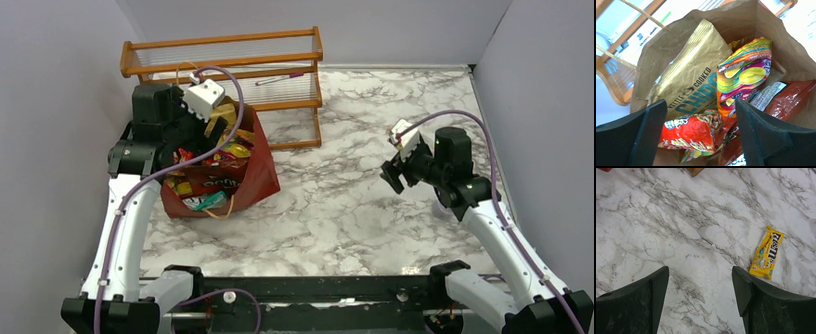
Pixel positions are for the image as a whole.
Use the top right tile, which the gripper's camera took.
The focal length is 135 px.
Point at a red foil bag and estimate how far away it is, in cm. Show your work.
Position in the image: (788, 100)
Edge pixels: (776, 82), (797, 113)
Size in pixels = √((797 − 776)² + (113 − 82)²) = 37 px
Real size ≈ 4.9 cm
Distance from the camera = focal length × real size ÷ size in pixels = 135 × 4.9 ÷ 37 = 17.9 cm
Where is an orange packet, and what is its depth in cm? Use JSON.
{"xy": [743, 76], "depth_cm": 22.6}
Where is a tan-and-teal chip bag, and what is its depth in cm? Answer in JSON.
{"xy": [689, 79], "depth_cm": 21.7}
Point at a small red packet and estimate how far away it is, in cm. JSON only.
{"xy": [695, 133], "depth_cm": 18.9}
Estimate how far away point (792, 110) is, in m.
0.172
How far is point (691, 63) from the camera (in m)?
0.204
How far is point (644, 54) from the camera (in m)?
0.192
